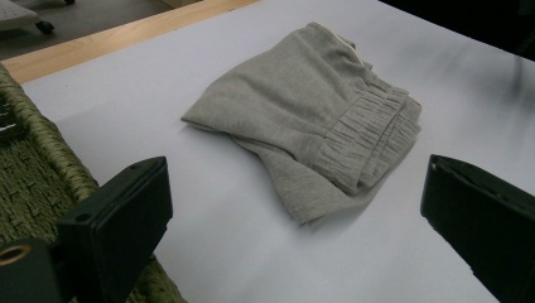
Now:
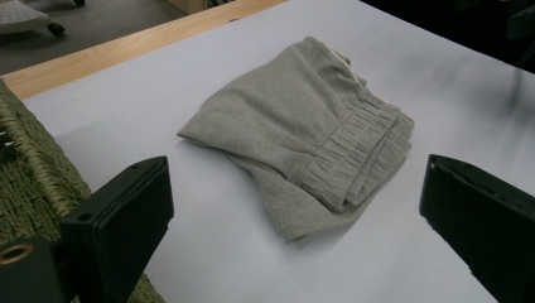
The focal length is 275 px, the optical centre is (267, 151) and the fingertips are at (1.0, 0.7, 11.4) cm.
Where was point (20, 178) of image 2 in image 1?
[15, 164]
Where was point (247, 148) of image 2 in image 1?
[256, 131]
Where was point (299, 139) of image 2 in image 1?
[308, 122]
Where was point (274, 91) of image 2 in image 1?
[279, 76]
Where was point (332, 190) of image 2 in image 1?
[345, 170]
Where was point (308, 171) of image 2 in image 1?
[320, 152]
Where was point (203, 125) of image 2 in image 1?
[208, 109]
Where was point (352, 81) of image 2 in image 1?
[358, 65]
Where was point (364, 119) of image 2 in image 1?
[372, 102]
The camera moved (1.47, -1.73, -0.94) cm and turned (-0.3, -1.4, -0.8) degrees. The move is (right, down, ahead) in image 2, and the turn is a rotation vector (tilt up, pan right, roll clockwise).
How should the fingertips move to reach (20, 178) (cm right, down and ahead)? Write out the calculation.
Match in image 1: (15, 164)
Lens distortion: small
With the camera's turn undone = (15, 164) rotated by (0.3, 1.4, 0.8) degrees = (27, 159)
Parallax in y = 159 - 178 = -19 px
Pixels from centre = 159 - 151 = 8 px
Depth = (focal length * move down - pixels from centre * move ahead) / parallax = (275 * (-1.73) - 8 * (-0.94)) / (-19) = (-475.75 - (-7.52)) / (-19) = -468.23 / (-19) = 24.6 cm
Right of the camera: about -22.4 cm
Down from the camera: about 2.4 cm
From the fingertips = (right, down, depth) - fingertips = (-22.4, 2.4, 24.6) - (1.0, 0.7, 11.4) = (-23.4, 1.7, 13.2) cm
Between the fingers? no
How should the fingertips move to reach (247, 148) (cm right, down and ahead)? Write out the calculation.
Match in image 1: (256, 131)
Lens distortion: small
With the camera's turn undone = (256, 131) rotated by (0.3, 1.4, 0.8) degrees = (263, 129)
Parallax in y = 129 - 148 = -19 px
Pixels from centre = 129 - 151 = -22 px
Depth = (focal length * move down - pixels from centre * move ahead) / parallax = (275 * (-1.73) - (-22) * (-0.94)) / (-19) = (-475.75 - 20.68) / (-19) = -496.43 / (-19) = 26.1 cm
Right of the camera = (x - centre x) * depth / focal length = (247 - 267) * 26.1 / 275 = -1.9 cm
Down from the camera = (y - centre y) * depth / focal length = (148 - 151) * 26.1 / 275 = -0.3 cm
From the fingertips = (right, down, depth) - fingertips = (-1.9, -0.3, 26.1) - (1.0, 0.7, 11.4) = (-2.9, -1.0, 14.7) cm
Between the fingers? no
